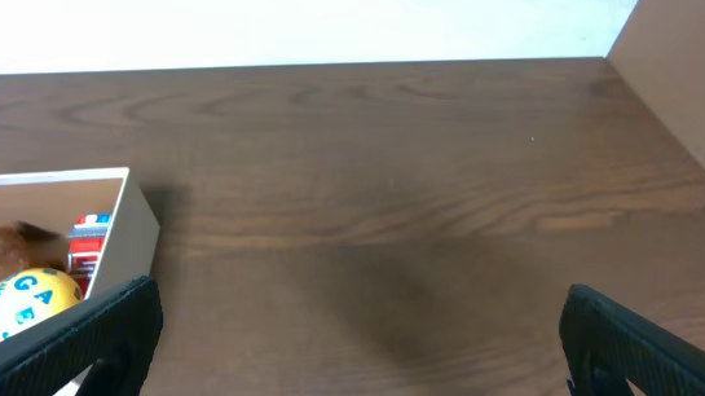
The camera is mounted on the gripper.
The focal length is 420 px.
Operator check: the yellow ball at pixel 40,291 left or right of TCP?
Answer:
Left
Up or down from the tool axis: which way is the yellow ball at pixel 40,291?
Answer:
Down
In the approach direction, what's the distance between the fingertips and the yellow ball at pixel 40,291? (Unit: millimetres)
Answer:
170 millimetres
